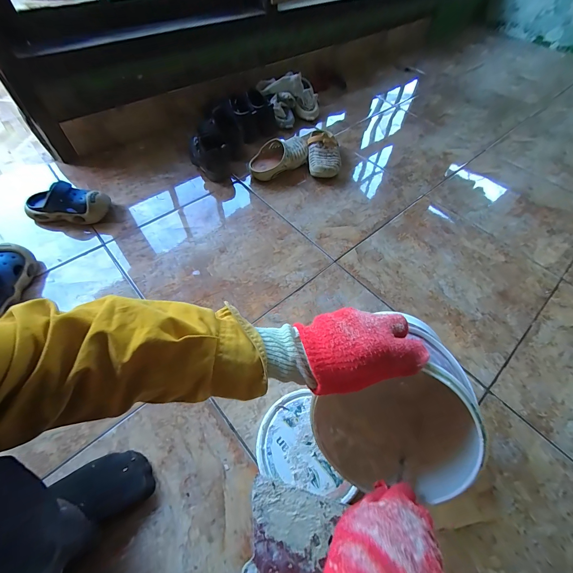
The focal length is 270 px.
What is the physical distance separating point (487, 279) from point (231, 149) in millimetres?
780

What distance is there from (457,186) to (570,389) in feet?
1.995

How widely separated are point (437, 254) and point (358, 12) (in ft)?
3.848

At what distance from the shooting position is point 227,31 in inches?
35.54

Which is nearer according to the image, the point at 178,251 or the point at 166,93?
the point at 178,251

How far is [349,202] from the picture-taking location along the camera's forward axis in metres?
0.799

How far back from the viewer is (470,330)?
59.2 cm

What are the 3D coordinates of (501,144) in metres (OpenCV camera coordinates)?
(0.801, -0.530, 1.023)

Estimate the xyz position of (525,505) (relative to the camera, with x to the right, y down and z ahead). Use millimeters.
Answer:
(375, 344, 431)

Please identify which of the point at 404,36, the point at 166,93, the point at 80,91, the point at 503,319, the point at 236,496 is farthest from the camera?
the point at 404,36

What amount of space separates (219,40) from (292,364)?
1.110m

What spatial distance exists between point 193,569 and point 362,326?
0.414m

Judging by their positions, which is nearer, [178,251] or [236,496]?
[236,496]

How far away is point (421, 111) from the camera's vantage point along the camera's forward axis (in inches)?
48.07

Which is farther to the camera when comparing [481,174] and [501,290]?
[481,174]

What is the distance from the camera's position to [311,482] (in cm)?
42.4

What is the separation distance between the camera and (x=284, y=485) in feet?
1.367

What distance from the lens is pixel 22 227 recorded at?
1.523 metres

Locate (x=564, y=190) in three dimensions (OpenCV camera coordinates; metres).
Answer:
(0.894, -0.308, 0.883)

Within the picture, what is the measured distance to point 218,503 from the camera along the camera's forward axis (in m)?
0.415

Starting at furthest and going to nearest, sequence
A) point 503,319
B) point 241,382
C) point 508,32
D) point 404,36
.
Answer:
1. point 508,32
2. point 404,36
3. point 503,319
4. point 241,382

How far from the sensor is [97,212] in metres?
0.674

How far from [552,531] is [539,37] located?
8.372 ft
